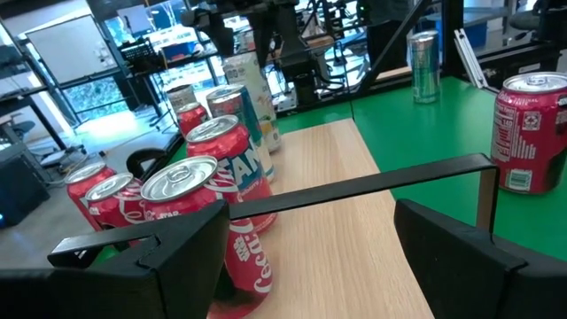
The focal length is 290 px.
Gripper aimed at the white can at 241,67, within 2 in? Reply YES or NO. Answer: NO.
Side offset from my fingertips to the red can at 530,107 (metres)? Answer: 0.230 m to the right.
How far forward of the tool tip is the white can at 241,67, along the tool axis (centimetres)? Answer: 33.4 cm.
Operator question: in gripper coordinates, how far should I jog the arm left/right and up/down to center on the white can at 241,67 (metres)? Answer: 0.076 m to the left, then 0.042 m up.
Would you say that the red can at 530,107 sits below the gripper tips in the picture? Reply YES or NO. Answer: NO.
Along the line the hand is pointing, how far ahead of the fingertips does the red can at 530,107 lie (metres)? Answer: 0.186 m.
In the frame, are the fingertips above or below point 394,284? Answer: Above.
